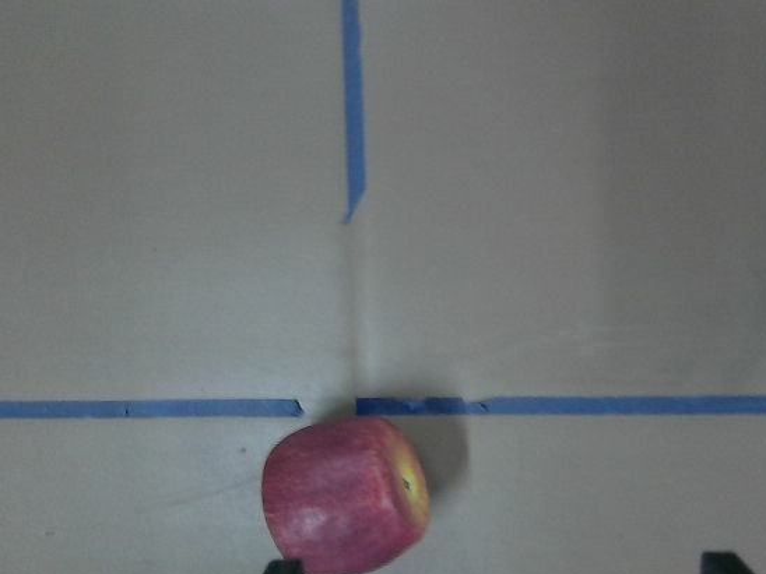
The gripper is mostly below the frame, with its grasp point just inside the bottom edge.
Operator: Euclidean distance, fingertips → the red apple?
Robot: Approx. 15.6 cm.
